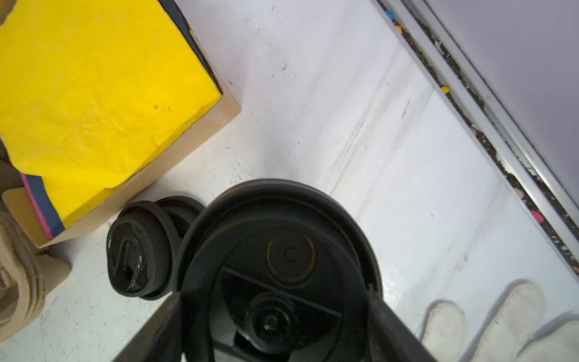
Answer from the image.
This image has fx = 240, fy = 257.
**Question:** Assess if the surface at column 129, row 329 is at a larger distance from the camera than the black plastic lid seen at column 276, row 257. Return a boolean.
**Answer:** True

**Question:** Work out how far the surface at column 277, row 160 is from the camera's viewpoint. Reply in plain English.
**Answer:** Looks like 0.241 m.

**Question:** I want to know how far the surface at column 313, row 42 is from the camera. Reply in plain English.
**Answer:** Close to 0.236 m.

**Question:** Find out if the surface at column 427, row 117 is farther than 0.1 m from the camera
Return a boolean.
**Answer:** True

